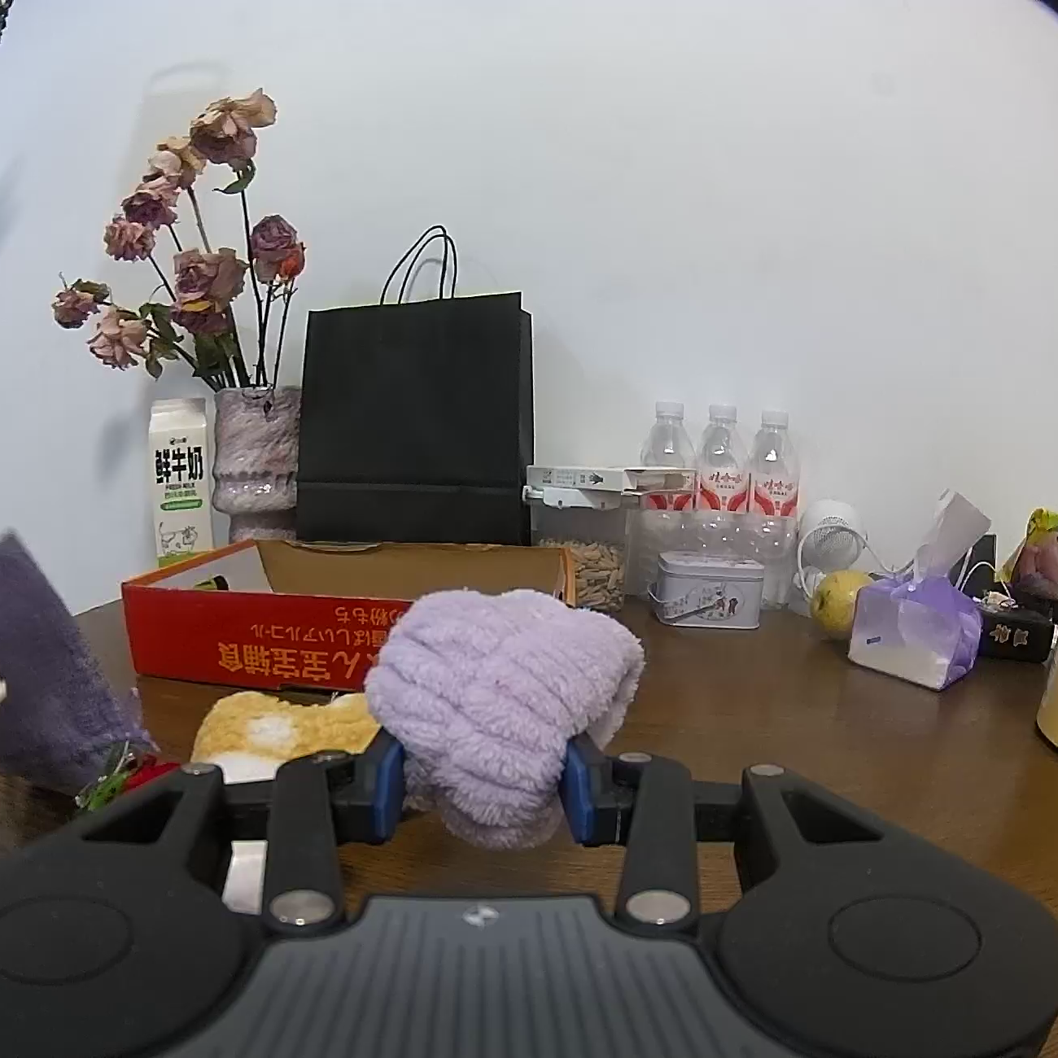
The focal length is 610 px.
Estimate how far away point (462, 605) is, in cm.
14.5
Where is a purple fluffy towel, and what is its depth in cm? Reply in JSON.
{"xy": [483, 684], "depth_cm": 12.8}
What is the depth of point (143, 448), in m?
0.830
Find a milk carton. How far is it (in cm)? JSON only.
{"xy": [180, 439], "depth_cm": 63.6}
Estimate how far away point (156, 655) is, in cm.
40.9
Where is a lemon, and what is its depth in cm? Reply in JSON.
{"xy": [836, 596], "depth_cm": 50.5}
